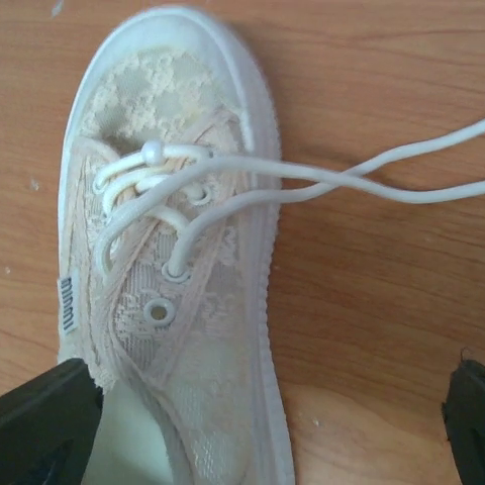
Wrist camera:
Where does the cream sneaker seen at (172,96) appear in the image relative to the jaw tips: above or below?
above

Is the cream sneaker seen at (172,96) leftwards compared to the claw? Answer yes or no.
yes

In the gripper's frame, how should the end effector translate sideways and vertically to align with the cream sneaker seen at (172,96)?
left by 0.041 metres, then up by 0.055 metres

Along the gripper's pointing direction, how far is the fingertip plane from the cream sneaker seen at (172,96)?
0.099 metres

